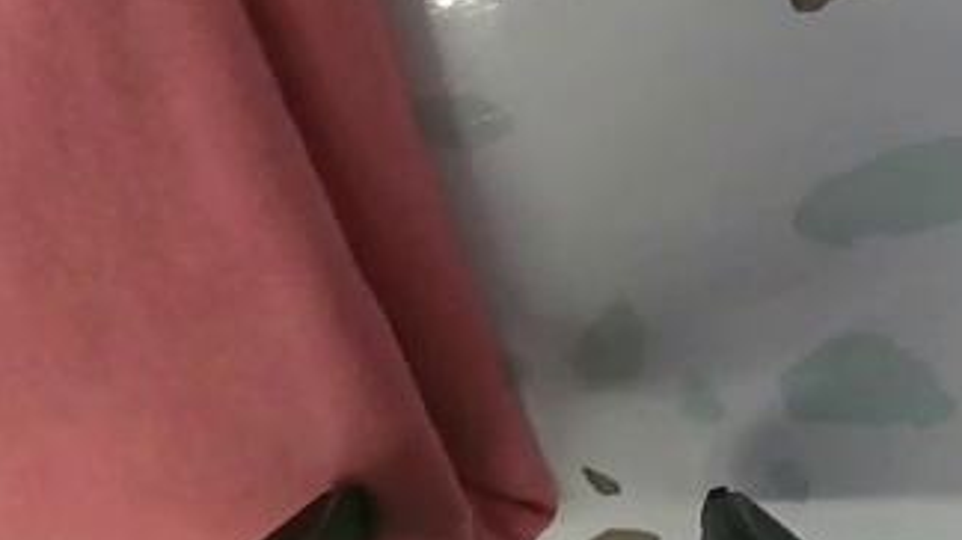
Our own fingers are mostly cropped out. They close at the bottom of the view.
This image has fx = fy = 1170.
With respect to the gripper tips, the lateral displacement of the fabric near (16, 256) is 6 cm left.
